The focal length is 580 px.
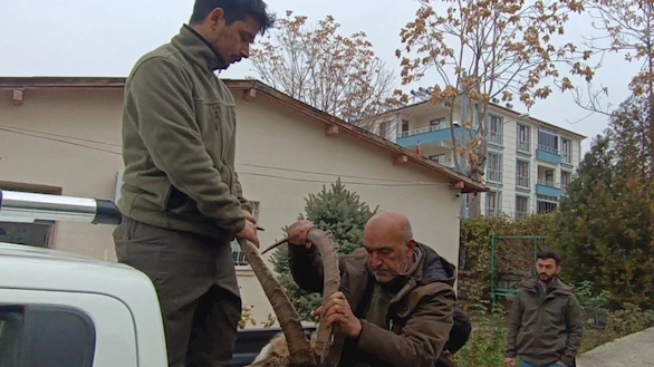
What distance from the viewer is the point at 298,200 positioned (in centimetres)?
1310

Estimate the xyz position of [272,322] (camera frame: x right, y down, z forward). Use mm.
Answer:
(-805, 2092, 8691)

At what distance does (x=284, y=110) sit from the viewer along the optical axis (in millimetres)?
13168

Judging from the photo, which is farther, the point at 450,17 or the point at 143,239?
the point at 450,17

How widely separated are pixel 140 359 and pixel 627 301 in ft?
40.7

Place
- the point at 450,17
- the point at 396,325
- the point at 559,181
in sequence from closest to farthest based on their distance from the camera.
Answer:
the point at 396,325
the point at 450,17
the point at 559,181

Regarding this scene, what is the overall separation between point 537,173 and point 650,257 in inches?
1402

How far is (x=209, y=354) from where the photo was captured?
2349mm

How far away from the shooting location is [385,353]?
7.72 feet

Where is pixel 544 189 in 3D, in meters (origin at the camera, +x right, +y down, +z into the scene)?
(17.58, 0.44, 45.74)

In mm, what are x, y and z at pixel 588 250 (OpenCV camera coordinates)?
(5751, 1469, 12294)

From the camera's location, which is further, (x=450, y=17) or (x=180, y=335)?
(x=450, y=17)

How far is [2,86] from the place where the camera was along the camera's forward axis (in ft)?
30.2

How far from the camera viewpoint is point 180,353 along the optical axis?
216cm

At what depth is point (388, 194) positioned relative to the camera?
576 inches

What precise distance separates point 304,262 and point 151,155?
41.6 inches

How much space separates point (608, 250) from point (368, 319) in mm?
10696

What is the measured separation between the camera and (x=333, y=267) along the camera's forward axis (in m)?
2.38

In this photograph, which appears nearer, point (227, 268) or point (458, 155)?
point (227, 268)

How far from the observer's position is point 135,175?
92.3 inches

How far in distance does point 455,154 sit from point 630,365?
12.9 m

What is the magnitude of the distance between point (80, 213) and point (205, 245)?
0.58 metres

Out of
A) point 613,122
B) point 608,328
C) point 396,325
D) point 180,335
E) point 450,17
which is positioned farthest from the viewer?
point 450,17
